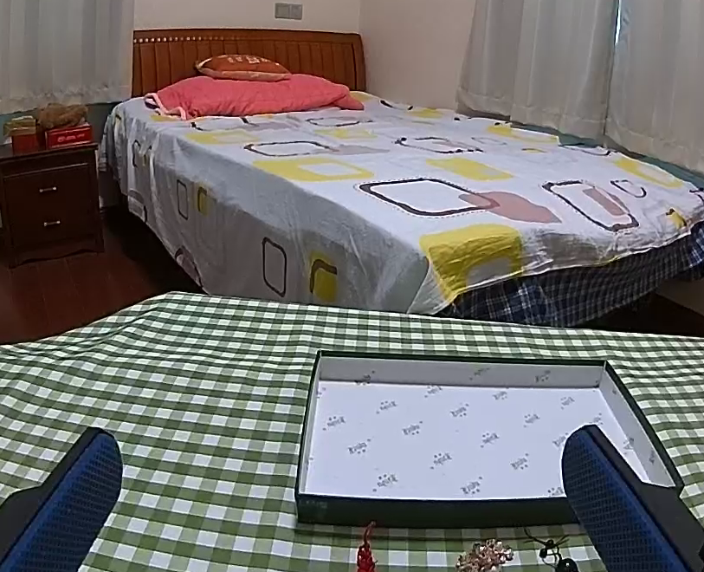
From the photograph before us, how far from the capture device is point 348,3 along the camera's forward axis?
283.6 centimetres

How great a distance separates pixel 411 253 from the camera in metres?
0.77

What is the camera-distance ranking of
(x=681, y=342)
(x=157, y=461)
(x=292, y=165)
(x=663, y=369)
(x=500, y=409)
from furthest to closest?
(x=292, y=165) → (x=681, y=342) → (x=663, y=369) → (x=500, y=409) → (x=157, y=461)

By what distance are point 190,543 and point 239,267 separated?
926 mm

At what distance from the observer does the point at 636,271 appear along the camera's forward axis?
1.19 metres

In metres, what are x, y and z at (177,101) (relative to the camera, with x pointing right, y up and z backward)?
(-0.740, 0.781, -2.093)

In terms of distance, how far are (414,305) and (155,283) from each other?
1402 millimetres

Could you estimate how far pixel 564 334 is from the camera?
717 millimetres

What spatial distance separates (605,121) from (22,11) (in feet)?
8.06

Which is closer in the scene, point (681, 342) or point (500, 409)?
point (500, 409)

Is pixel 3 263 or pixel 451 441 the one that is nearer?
pixel 451 441

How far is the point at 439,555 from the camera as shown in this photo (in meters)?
0.36

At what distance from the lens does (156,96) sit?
213.3 centimetres

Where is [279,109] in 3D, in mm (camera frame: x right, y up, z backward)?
(-307, 748, -2174)

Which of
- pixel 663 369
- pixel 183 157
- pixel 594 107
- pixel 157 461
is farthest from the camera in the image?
pixel 594 107

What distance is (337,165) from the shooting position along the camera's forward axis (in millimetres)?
1192

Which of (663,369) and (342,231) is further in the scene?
(342,231)

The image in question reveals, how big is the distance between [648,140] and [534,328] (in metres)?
1.37

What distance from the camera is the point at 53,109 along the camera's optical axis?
76.44 inches

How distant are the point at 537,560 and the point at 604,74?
1.93m

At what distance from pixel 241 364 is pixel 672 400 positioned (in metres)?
0.51

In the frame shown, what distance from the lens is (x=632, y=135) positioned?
1.73 meters

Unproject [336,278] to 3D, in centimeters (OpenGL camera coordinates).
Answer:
(-2.7, 1.3, -92.2)
